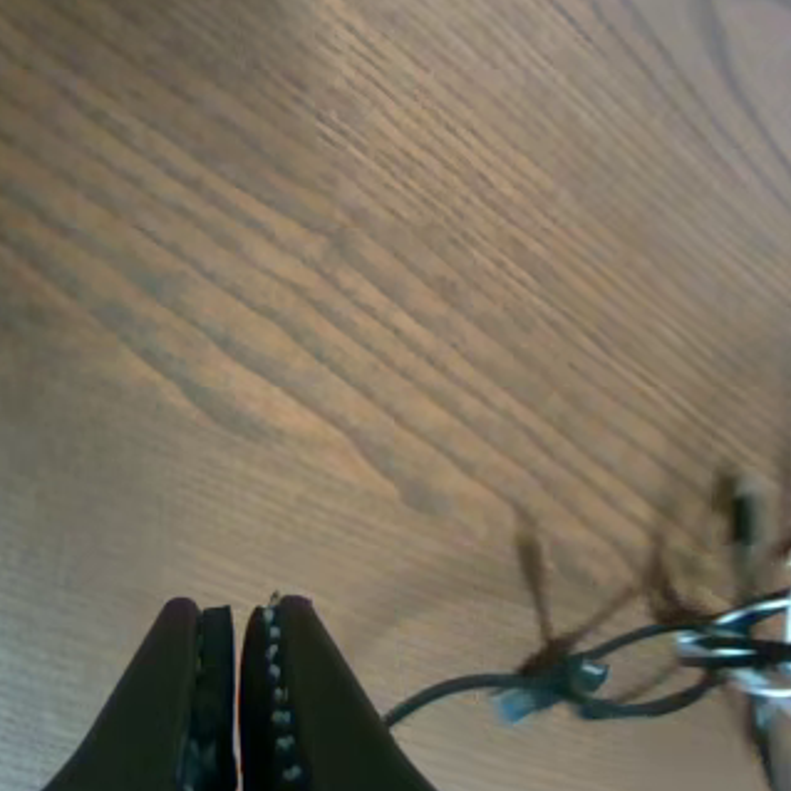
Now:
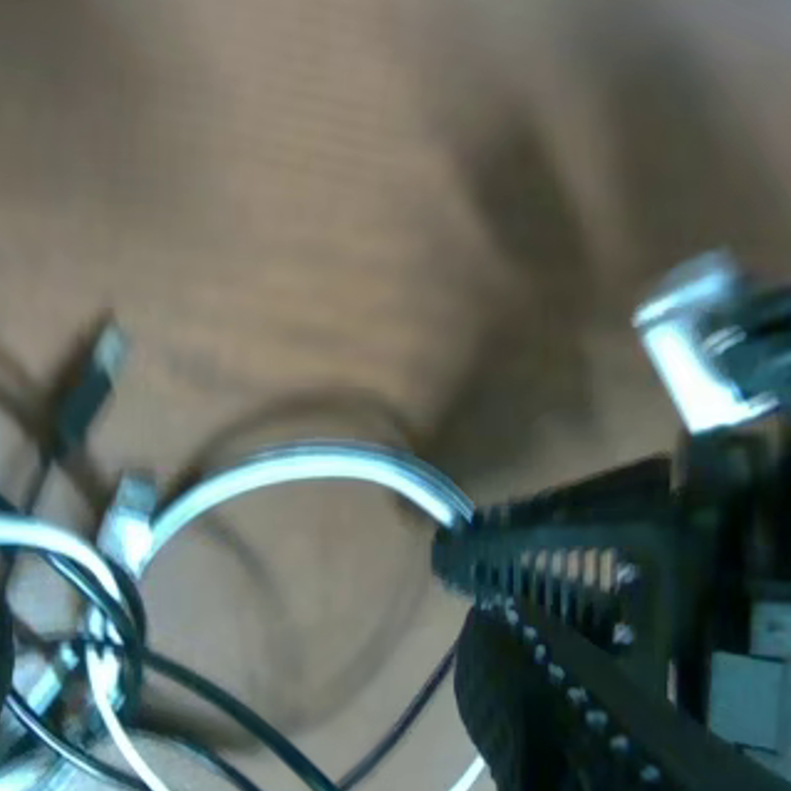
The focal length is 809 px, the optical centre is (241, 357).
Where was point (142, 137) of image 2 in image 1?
[591, 390]
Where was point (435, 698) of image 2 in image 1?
out of view
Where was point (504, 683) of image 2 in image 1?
on the gripper
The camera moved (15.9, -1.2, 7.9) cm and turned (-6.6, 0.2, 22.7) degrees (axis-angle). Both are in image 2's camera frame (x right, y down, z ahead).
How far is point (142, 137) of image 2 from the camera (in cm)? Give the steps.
Match in image 1: (591, 390)
Lens distortion: small
With the camera's turn undone = (591, 390) rotated by (6.6, -0.2, -22.7) degrees = (559, 160)
Disparity in x = 559 - 142 = 417 px
Pixels from centre = 559 - 241 = 318 px
Depth = (focal length * move right - pixels from centre * move ahead) / disparity = (809 * 15.9 - 318 * 7.9) / 417 = (12863.1 - 2512.2) / 417 = 10350.9 / 417 = 24.8 cm
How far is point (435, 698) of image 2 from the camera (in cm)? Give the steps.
Match in image 1: out of view, so can't triangulate
Estimated depth: about 30.7 cm
